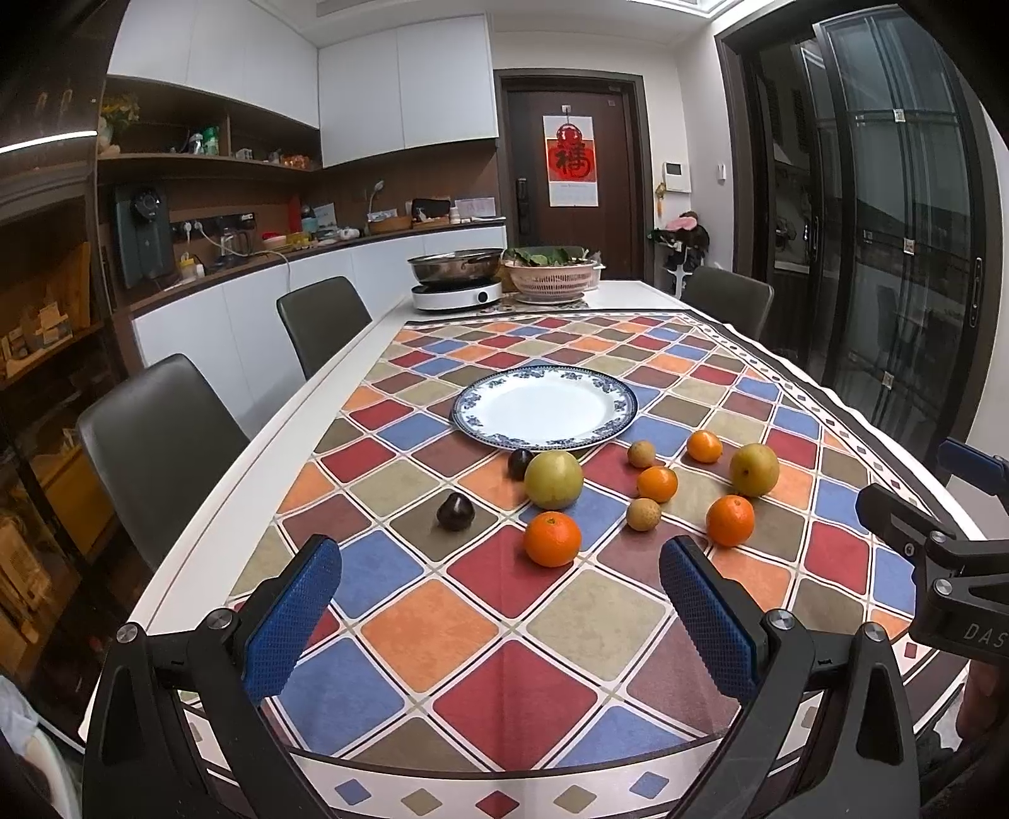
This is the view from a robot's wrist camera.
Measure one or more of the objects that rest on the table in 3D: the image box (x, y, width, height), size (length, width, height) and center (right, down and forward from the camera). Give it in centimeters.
dark purple fruit: [436, 492, 39, 40], [2.4, 2.1, 2.3], [-3.8, 8.4, 29.5] cm

